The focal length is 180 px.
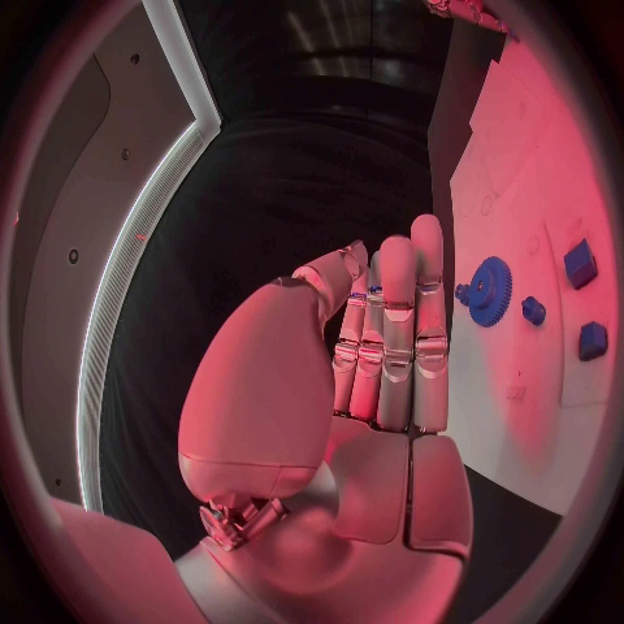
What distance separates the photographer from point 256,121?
1.08 meters

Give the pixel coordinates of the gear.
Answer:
[489, 290]

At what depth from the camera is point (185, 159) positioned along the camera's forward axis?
957mm

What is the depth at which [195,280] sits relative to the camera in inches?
29.72

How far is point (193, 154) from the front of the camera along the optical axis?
99.9 centimetres

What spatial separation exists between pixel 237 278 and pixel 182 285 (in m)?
0.34

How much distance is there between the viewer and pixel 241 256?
0.76 metres

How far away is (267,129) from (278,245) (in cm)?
91.2

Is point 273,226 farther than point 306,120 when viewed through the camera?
No

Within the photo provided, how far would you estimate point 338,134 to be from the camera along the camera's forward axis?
0.92 meters

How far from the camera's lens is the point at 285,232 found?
77.2cm

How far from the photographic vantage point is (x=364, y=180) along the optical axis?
0.81 meters

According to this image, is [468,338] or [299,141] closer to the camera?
[468,338]

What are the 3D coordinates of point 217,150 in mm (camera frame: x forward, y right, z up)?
(1041, -763, 1021)

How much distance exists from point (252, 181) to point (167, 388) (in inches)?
38.73

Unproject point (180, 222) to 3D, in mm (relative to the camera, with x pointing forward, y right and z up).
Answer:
(877, -857, 457)

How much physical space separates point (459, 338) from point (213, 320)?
2.649 feet

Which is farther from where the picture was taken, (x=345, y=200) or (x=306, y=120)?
(x=306, y=120)
